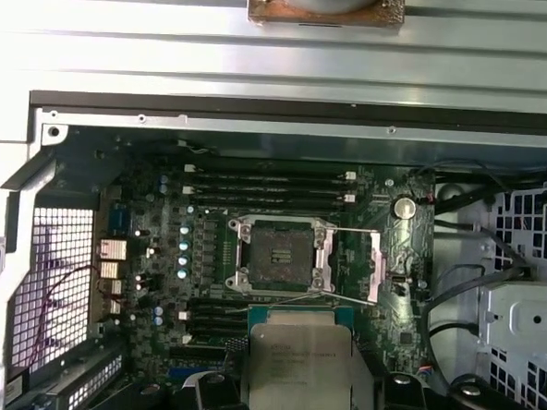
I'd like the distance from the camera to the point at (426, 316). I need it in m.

0.325

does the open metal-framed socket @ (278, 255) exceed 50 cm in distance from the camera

no

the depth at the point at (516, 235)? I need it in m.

0.316

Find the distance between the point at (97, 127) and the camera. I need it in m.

0.209

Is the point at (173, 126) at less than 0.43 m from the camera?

yes

